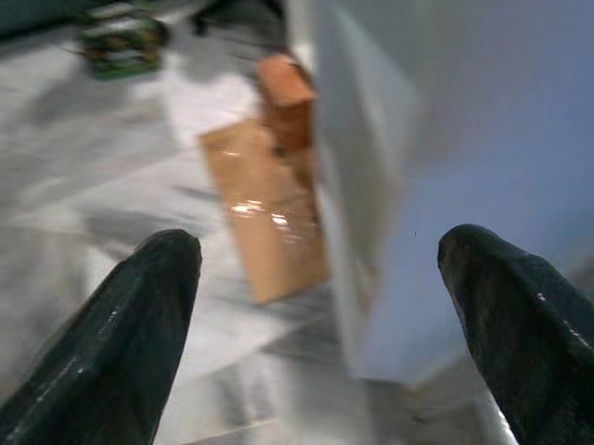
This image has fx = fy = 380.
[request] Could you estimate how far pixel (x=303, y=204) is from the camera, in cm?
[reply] Estimated at 95 cm.
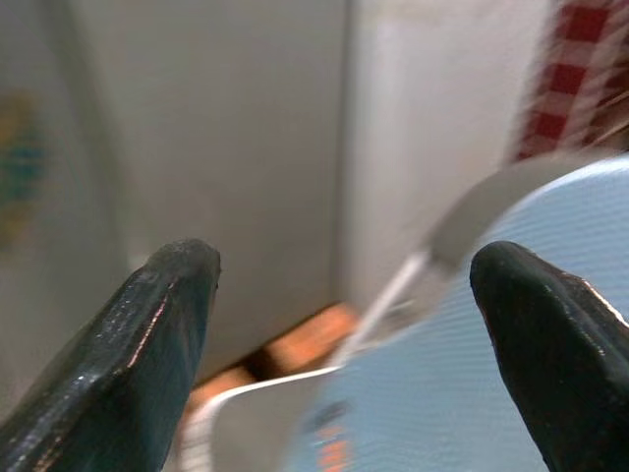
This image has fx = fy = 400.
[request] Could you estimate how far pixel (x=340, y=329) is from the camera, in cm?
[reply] Estimated at 92 cm.
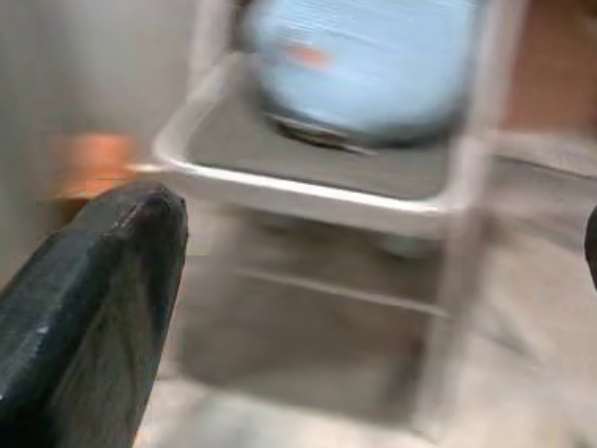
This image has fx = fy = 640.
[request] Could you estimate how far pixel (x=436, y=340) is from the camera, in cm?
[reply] Estimated at 95 cm.
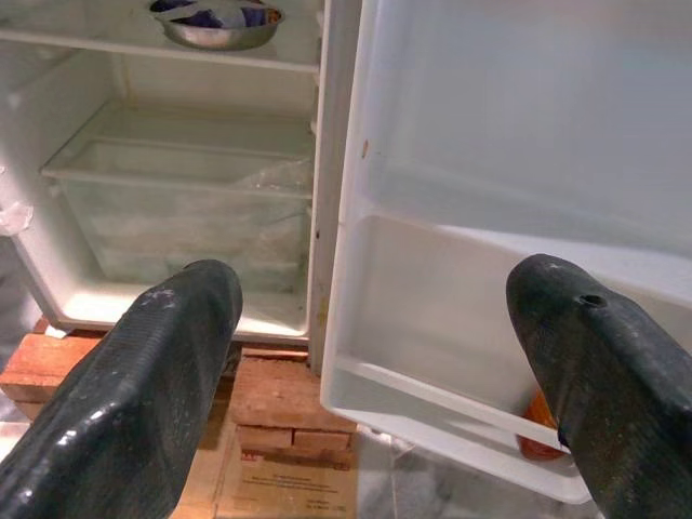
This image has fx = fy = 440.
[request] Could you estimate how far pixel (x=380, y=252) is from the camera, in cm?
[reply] Estimated at 43 cm.
